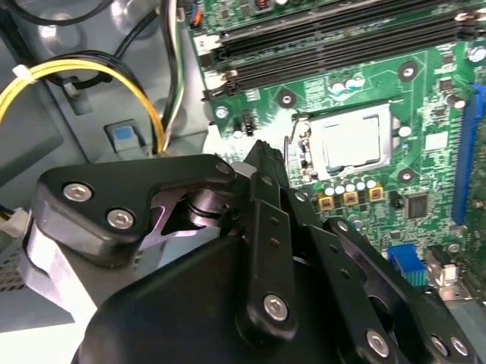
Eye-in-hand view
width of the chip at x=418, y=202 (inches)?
about 0.7 in
